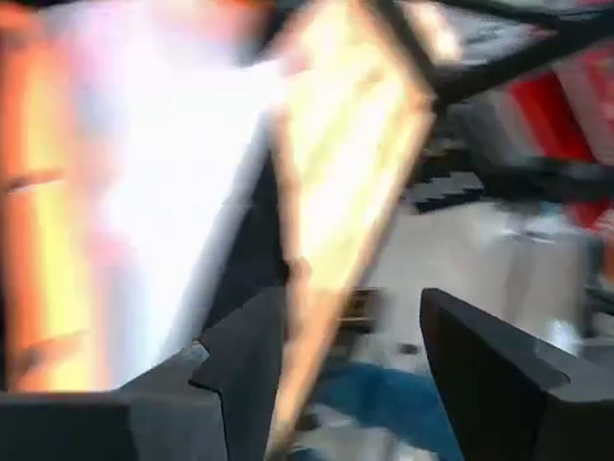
Point (421, 351) is at a depth of 174.6cm.
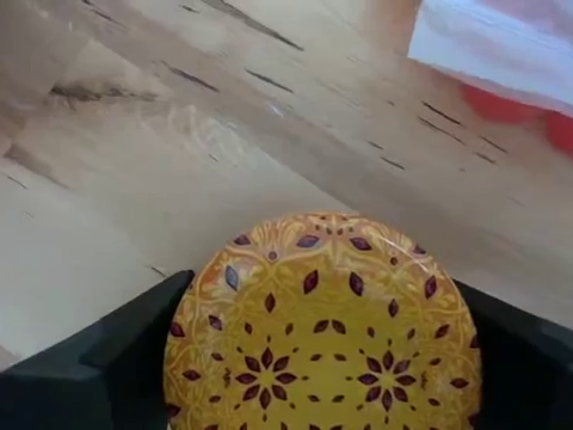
Point (549, 404) is at a depth of 6.3cm.
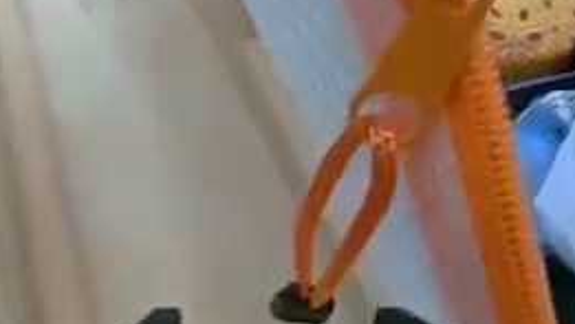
Point (122, 20) is at a depth of 22.9cm.
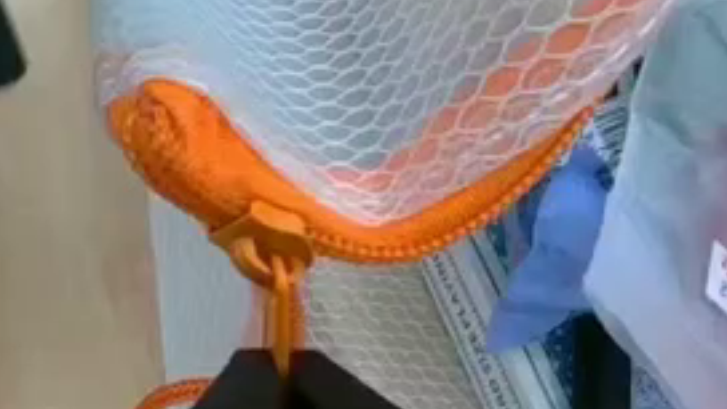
Point (140, 332) is at a depth of 17.6cm.
